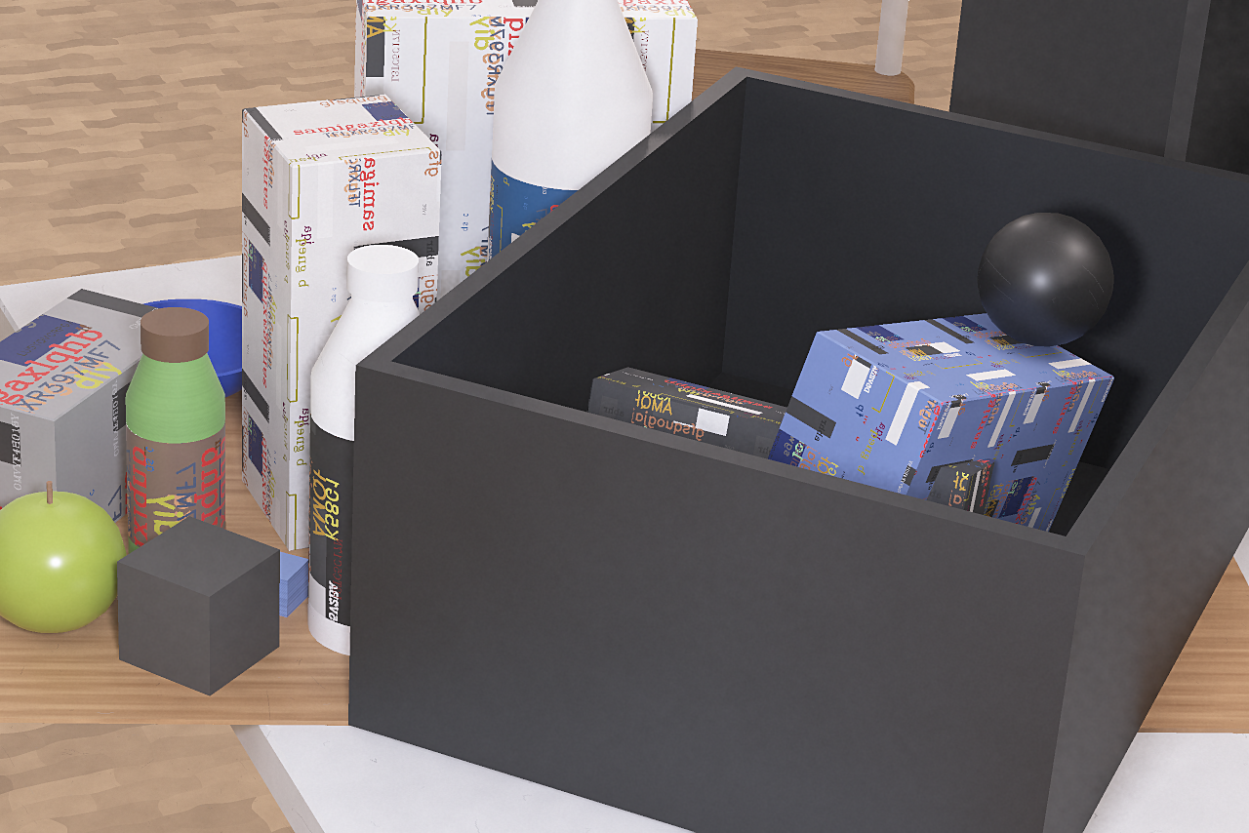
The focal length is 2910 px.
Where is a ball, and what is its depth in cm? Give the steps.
Location: (1045, 279)
Edges: (978, 279), (1112, 279)
Apparent size = 1112 - 978 = 134 px
Actual size ≈ 6.0 cm
Depth = focal length * actual size / apparent size = 2910 * 6.0 / 134 = 130.3 cm
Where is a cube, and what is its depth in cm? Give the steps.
Location: (198, 605)
Edges: (198, 520), (198, 691)
Apparent size = 691 - 520 = 171 px
Actual size ≈ 7.7 cm
Depth = focal length * actual size / apparent size = 2910 * 7.7 / 171 = 131.0 cm
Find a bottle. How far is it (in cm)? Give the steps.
Location: (174, 428)
Edges: (175, 307), (175, 524)
Apparent size = 524 - 307 = 217 px
Actual size ≈ 9.8 cm
Depth = focal length * actual size / apparent size = 2910 * 9.8 / 217 = 131.4 cm
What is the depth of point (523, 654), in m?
1.179
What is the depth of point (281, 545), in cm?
136.4
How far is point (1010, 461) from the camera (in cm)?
129.8
